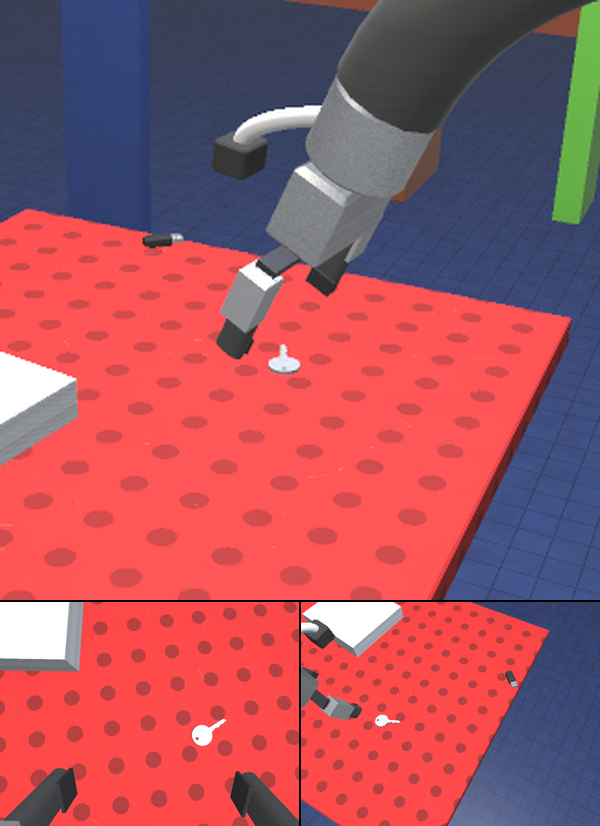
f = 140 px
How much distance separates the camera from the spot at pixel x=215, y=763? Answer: 17.9 cm
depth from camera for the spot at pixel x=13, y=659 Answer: 16.1 cm
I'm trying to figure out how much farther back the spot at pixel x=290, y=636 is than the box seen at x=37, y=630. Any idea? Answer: 3.6 cm
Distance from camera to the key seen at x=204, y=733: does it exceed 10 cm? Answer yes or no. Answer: Yes
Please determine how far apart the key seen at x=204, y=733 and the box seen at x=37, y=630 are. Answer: 22.8 cm
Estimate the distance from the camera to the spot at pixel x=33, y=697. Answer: 18.9 cm
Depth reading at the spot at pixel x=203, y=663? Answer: 19.3 cm
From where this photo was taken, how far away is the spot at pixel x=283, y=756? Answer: 18.0 cm
